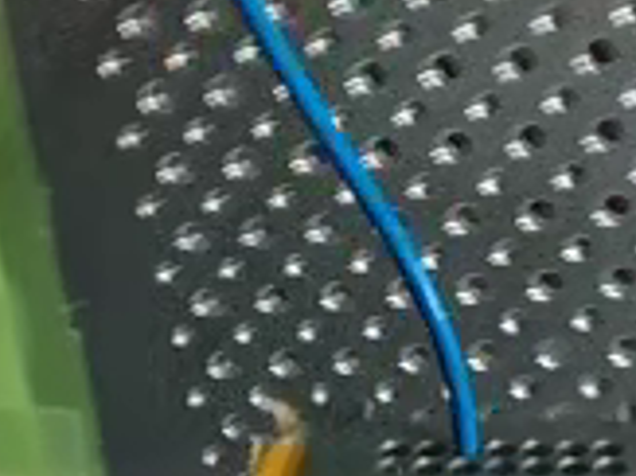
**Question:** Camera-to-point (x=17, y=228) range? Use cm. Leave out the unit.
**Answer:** 36.1

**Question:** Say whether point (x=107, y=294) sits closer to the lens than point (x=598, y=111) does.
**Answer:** nope

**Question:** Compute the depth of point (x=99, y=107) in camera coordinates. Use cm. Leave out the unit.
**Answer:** 33.9

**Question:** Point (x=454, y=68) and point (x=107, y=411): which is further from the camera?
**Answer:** point (x=107, y=411)

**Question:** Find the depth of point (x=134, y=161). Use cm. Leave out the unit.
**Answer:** 34.1

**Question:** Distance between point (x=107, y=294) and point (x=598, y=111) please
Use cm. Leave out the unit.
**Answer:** 15.5

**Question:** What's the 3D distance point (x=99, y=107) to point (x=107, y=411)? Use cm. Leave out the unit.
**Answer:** 9.5

